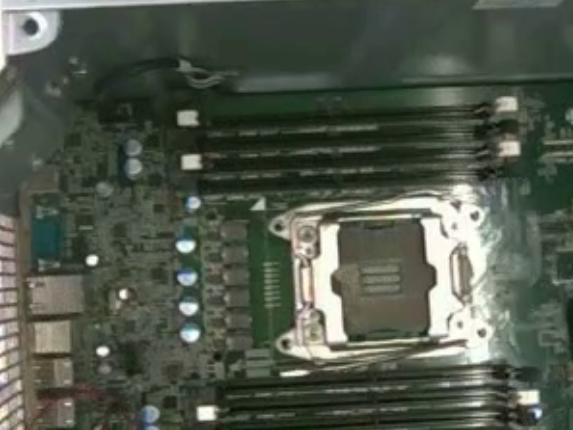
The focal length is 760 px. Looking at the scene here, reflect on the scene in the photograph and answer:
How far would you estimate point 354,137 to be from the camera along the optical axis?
37.0cm

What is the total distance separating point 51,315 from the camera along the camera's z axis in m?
0.326

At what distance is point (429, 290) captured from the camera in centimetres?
36.6

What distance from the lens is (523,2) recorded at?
0.272 metres

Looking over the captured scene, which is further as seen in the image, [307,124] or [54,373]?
[307,124]

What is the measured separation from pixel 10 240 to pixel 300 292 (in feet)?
0.439

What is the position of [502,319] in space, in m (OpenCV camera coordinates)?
(0.103, 0.050, 0.371)

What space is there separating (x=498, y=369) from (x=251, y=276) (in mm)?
126

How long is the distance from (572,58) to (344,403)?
0.609ft

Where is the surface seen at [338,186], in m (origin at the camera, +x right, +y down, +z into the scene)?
(0.024, -0.013, 0.368)

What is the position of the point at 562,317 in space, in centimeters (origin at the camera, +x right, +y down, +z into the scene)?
(13.2, 5.0, 37.6)

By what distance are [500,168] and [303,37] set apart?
0.466ft

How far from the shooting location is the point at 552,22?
29.8 centimetres

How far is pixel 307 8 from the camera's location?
0.238m

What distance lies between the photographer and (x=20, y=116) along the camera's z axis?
0.224 meters

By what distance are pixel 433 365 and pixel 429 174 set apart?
91 mm

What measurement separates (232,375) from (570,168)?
191 mm

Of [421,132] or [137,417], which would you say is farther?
[421,132]

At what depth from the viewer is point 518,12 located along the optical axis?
0.284 meters

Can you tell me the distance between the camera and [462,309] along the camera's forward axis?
367 millimetres
